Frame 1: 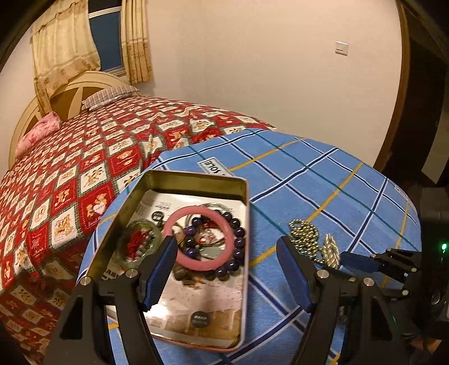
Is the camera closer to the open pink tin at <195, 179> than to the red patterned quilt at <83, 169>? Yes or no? Yes.
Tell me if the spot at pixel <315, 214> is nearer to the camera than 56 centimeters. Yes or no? Yes.
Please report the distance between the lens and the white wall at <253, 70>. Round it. 122 centimeters.
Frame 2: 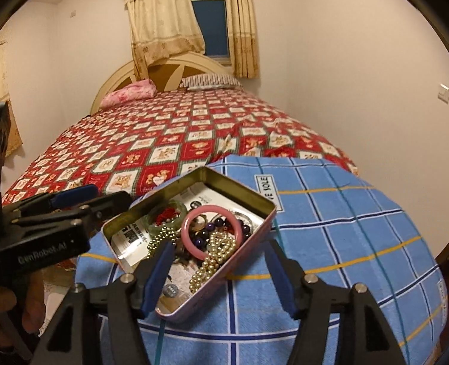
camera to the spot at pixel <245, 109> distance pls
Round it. 91 centimeters.
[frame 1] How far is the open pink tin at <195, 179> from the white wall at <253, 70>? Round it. 147 centimeters.
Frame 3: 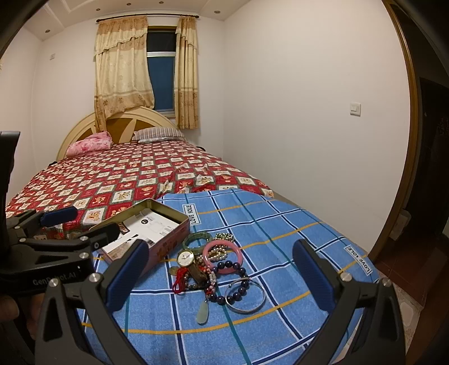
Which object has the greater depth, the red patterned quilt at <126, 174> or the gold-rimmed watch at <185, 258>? The red patterned quilt.
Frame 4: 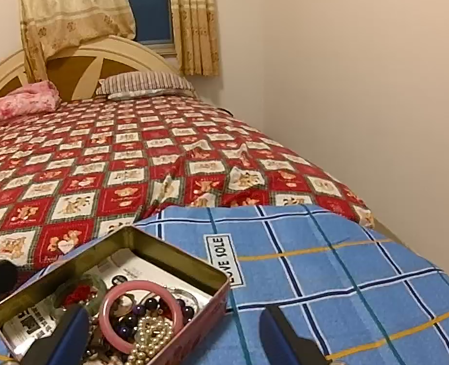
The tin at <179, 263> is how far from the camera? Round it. 32 centimeters.
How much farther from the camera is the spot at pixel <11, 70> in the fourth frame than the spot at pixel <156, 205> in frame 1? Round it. 147 centimeters.
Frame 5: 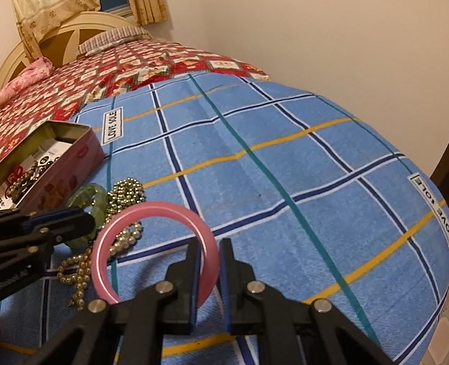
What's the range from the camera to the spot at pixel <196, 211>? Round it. 18 centimeters.
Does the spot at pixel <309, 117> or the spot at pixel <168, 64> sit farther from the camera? The spot at pixel <168, 64>.
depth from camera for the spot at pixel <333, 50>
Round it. 95 centimeters.
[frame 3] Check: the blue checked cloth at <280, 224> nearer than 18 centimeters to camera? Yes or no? No.
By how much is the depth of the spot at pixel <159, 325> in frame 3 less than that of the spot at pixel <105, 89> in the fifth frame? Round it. 26 centimeters.
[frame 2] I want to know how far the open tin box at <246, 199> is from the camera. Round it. 28 centimeters.
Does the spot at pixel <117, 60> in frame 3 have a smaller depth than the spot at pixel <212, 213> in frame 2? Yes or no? No.
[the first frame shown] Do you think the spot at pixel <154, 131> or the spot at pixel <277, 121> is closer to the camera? The spot at pixel <154, 131>.
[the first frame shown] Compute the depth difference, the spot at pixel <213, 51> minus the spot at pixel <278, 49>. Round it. 41 centimeters.
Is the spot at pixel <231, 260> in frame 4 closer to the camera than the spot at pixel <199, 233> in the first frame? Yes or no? No.
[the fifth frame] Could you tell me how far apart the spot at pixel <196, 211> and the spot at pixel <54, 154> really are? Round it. 27 centimeters.
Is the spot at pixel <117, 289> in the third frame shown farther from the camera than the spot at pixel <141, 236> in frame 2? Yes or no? No.
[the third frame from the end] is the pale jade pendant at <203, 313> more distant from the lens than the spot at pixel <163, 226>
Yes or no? No.
